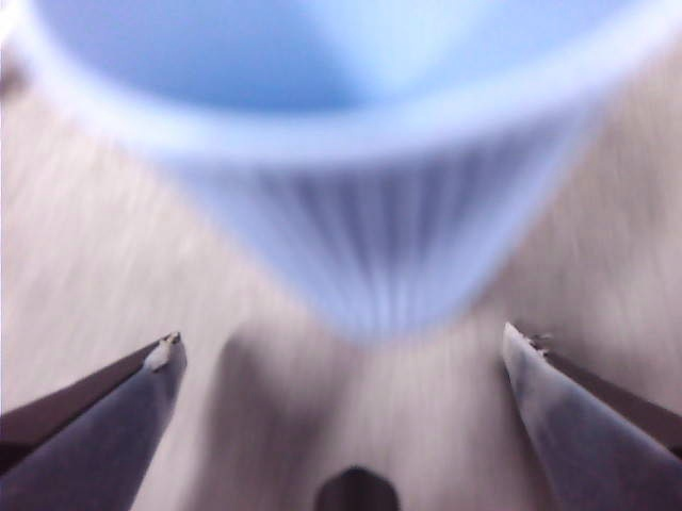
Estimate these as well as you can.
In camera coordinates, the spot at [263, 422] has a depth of 5 in.
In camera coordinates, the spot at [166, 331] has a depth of 6 in.
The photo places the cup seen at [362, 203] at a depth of 2 in.
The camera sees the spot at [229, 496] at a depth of 5 in.
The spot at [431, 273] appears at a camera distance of 3 in.
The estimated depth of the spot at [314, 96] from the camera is 5 in.
